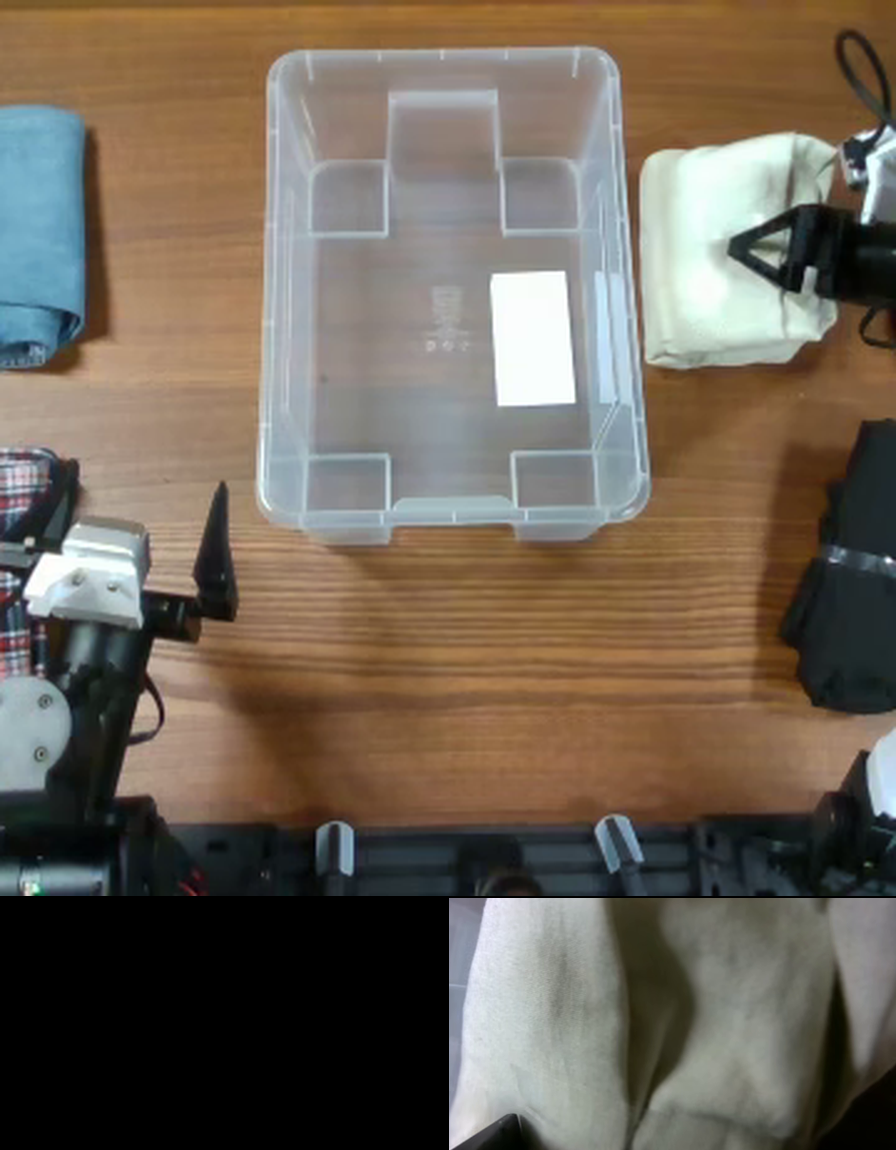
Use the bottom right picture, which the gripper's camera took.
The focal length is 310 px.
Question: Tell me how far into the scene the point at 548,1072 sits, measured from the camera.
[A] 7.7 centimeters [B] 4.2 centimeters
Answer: A

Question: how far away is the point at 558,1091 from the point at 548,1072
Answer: 0.6 centimeters

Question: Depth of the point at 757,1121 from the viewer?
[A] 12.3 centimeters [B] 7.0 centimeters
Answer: B

